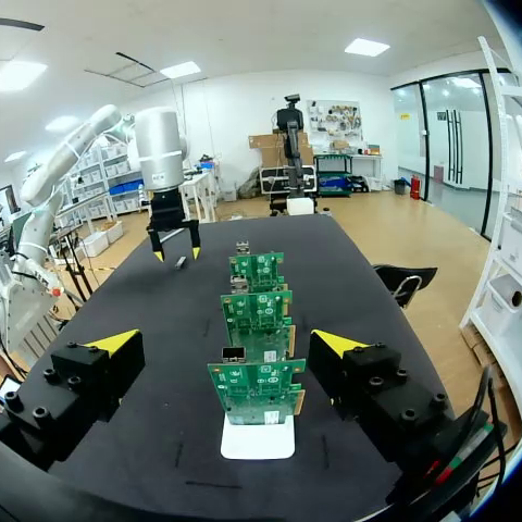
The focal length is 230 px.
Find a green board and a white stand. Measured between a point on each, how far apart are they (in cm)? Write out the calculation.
Green board: pixel (257, 269), depth ≈ 27.6 cm
White stand: pixel (269, 440), depth ≈ 18.4 cm
Difference across the image ≈ 18.3 cm
Depth difference = 27.6 − 18.4 = 9.2 cm
Total distance = √(difference across the image² + depth difference²) = √(18.3² + 9.2²) = 20.5 cm
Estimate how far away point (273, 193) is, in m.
2.913
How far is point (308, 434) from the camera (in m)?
0.186
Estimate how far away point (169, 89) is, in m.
3.453
